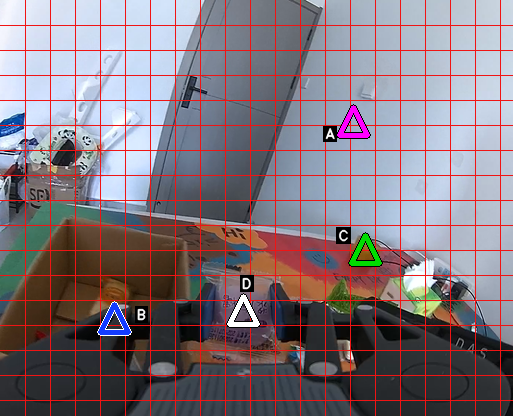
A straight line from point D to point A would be 140.2 cm long.
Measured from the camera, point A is 132.9 cm away.
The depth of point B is 7.8 cm.
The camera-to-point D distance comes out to 12.8 cm.
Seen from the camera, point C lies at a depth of 67.5 cm.
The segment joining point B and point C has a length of 68.9 cm.
